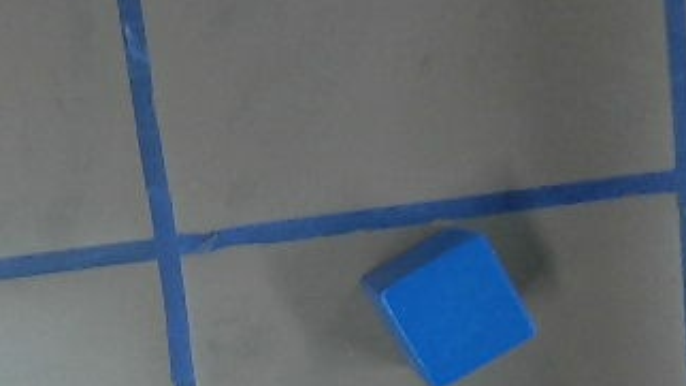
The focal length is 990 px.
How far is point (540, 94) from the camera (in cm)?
44.0
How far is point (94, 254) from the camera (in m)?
0.441
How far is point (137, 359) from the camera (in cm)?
44.9
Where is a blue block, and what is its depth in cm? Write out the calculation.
Position in the image: (446, 299)
Endpoints: (396, 337), (505, 274)
Size in pixels = √((505 - 396)² + (337 - 274)²) = 126 px
Physical size ≈ 5.1 cm
Depth = focal length × physical size / size in pixels = 990 × 5.1 / 126 = 40.1 cm
